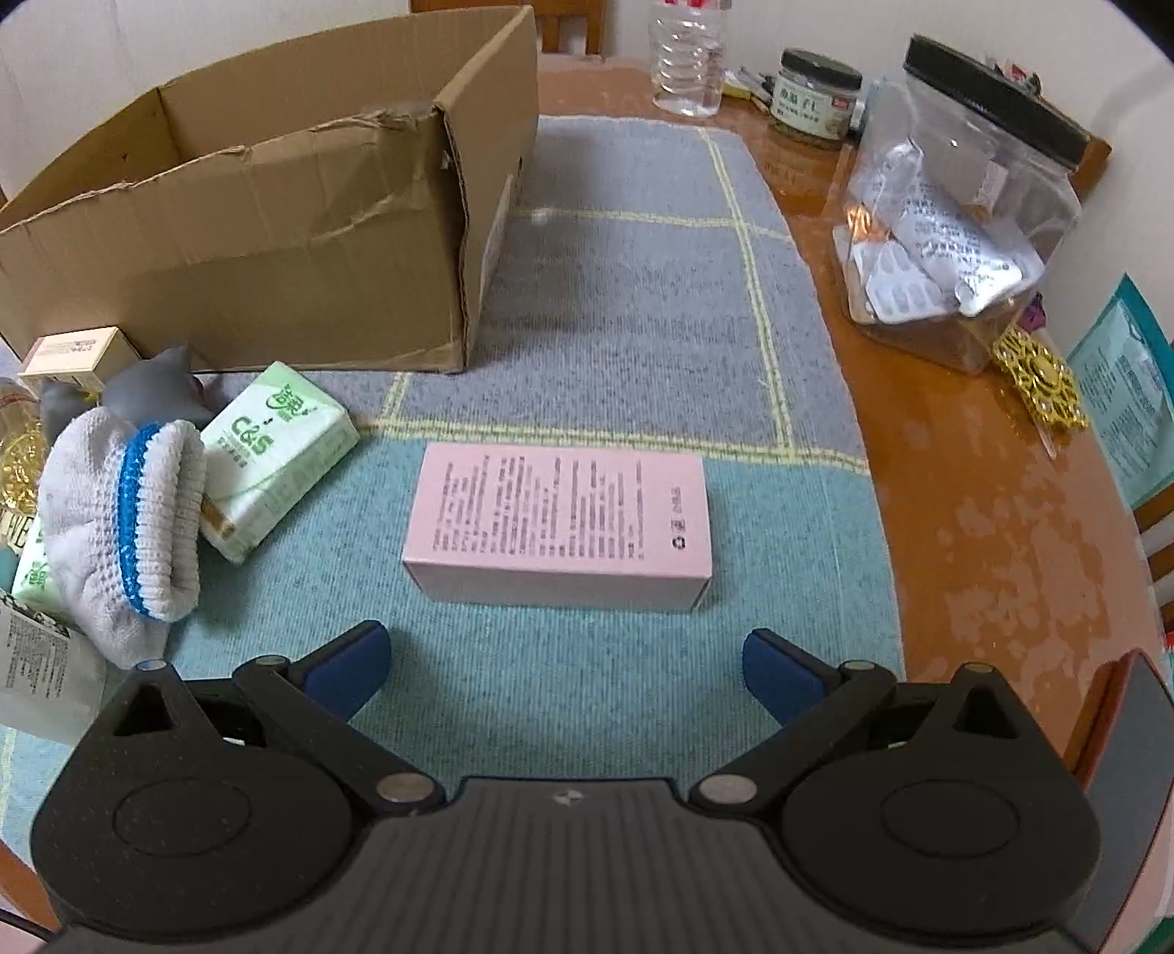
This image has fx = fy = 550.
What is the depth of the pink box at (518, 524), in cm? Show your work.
Real size: about 7.9 cm
Edge pixels: (409, 520), (711, 533)
Size in pixels = sqrt((711 - 409)^2 + (533 - 520)^2) = 302 px
Distance from the camera = focal length * real size / size in pixels = 550 * 7.9 / 302 = 14.4 cm
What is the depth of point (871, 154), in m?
0.21
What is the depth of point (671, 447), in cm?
18.9
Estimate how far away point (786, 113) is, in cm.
34.9
